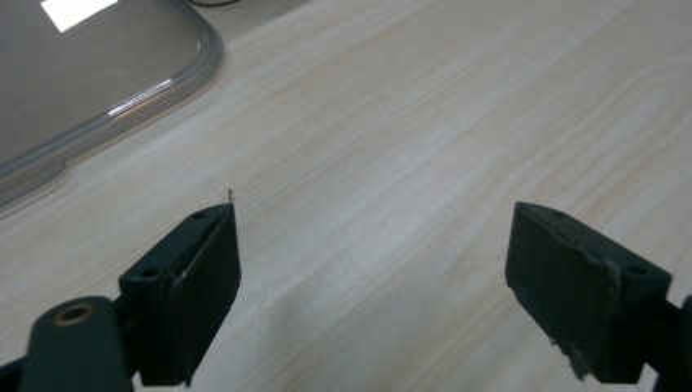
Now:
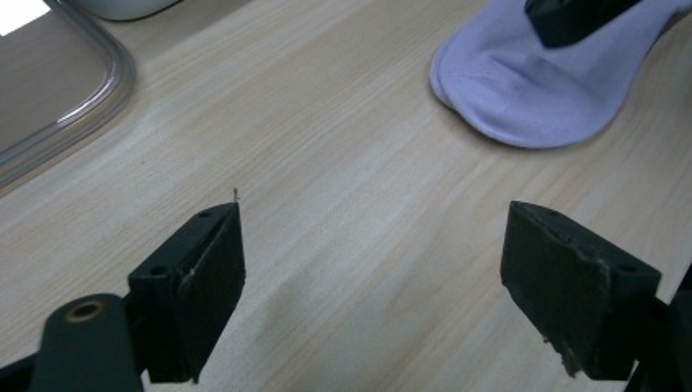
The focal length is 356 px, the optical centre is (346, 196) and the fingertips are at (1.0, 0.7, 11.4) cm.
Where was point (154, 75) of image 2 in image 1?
[237, 53]
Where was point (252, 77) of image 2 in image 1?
[326, 59]
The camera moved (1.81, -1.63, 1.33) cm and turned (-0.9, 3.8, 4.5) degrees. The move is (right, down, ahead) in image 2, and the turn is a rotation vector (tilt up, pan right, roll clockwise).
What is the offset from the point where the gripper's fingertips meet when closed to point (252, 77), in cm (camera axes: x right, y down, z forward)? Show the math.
Match in image 1: (326, 59)
Lens distortion: small
Corrected for the turn = (326, 59) rotated by (0.9, -3.8, -4.5) degrees = (291, 55)
Disparity in x = 291 - 252 = 39 px
Pixels from centre = 291 - 346 = -55 px
Depth = (focal length × move right - pixels from centre × move ahead) / disparity = (356 × 1.81 - (-55) × 1.33) / 39 = (644.36 - (-73.15)) / 39 = 717.51 / 39 = 18.4 cm
Right of the camera = (x - centre x) × depth / focal length = (252 - 346) × 18.4 / 356 = -4.9 cm
Down from the camera = (y - centre y) × depth / focal length = (77 - 196) × 18.4 / 356 = -6.2 cm
Offset = (right, down, depth) - fingertips = (-4.9, -6.2, 18.4) - (1.0, 0.7, 11.4) = (-5.9, -6.9, 7.0) cm
Would closing now pinch that exact spot? no
